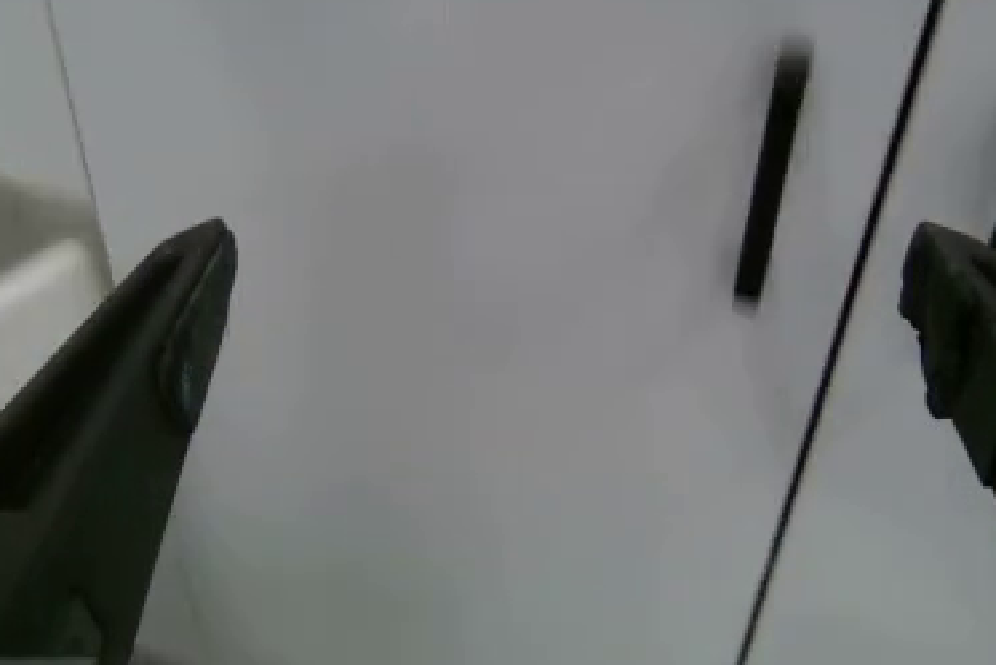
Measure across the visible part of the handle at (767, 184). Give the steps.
Real size ≈ 10.1 cm
Opposite edges: (742, 303), (798, 45)
Apparent size = √((798 − 742)² + (303 − 45)²) = 264 px
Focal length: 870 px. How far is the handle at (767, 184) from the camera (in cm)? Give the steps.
Distance = focal length × real size ÷ apparent size = 870 × 10.1 ÷ 264 = 33.3 cm
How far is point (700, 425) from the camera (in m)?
0.410
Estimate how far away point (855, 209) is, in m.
0.334
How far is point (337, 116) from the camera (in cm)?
39.6
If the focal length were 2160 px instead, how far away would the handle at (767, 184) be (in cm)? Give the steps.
Distance = focal length × real size ÷ apparent size = 2160 × 10.1 ÷ 264 = 82.6 cm
